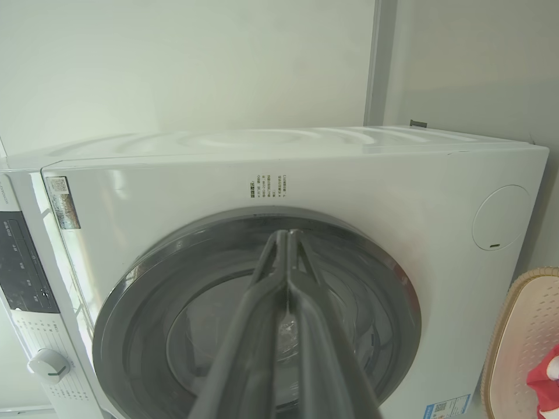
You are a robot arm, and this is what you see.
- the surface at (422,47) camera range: 0.825 m
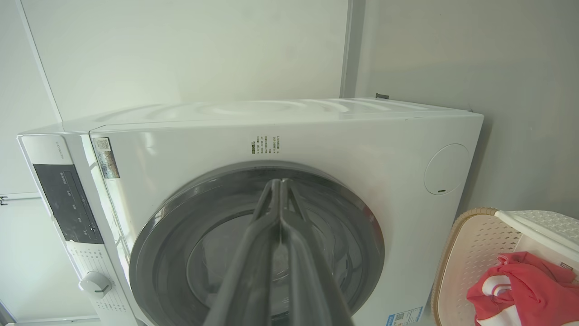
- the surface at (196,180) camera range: 0.384 m
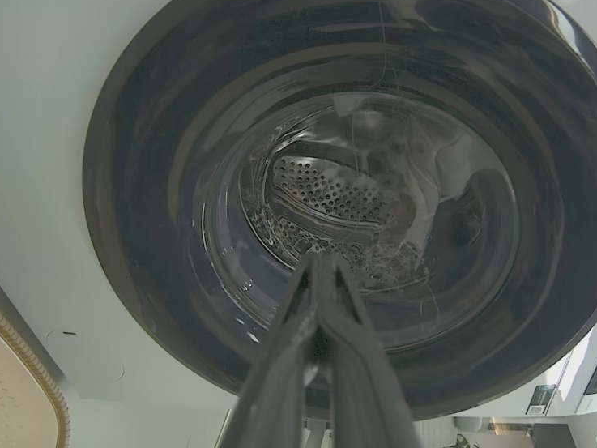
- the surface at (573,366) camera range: 0.419 m
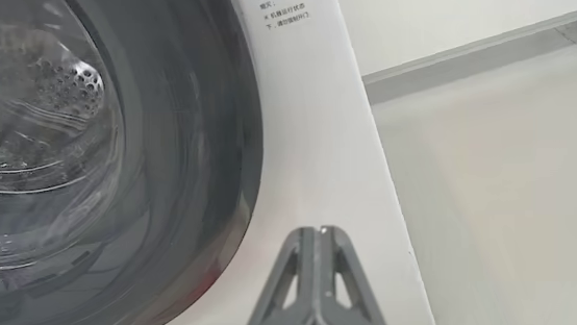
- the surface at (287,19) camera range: 0.376 m
